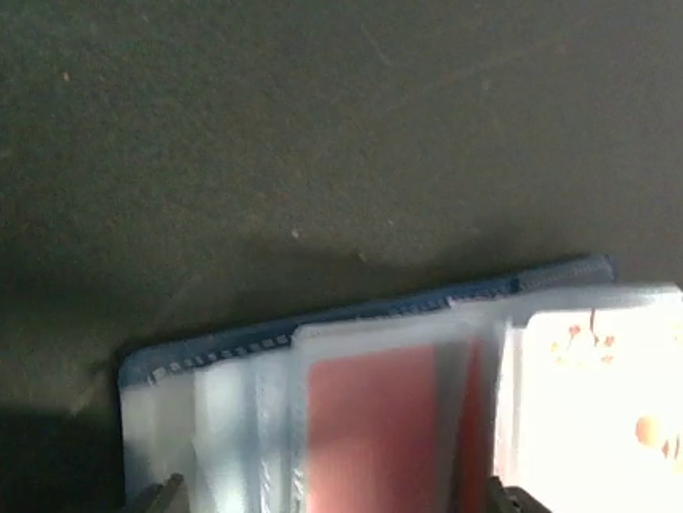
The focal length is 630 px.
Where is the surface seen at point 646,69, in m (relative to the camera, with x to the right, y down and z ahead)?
(0.106, -0.064, 0.222)

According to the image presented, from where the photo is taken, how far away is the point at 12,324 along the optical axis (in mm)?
89

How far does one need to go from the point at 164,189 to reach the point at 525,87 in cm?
11.0

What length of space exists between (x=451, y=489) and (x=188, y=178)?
8.6 centimetres

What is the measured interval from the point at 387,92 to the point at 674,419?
0.106 metres

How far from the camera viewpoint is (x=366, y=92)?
0.135 metres

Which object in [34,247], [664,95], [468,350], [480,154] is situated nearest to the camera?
[34,247]

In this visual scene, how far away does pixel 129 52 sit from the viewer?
0.332 ft

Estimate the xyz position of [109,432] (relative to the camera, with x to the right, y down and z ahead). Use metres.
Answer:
(-0.037, 0.028, 0.098)

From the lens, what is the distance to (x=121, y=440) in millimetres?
99

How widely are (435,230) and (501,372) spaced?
36 millimetres

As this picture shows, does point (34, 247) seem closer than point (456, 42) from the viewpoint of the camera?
Yes

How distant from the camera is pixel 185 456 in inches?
3.83

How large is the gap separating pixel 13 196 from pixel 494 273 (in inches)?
4.53

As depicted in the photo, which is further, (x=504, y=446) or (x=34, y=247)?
(x=504, y=446)

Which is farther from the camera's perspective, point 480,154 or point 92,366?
point 480,154

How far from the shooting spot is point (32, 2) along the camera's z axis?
0.301 feet

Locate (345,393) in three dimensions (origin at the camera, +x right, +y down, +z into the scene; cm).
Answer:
(0.1, 2.5, 11.4)

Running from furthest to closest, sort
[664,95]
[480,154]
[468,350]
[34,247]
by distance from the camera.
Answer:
[664,95], [480,154], [468,350], [34,247]

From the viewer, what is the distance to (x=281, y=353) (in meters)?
0.107

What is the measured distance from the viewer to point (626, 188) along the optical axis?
213mm

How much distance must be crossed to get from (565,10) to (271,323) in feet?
0.436

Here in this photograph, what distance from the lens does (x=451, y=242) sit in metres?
0.153
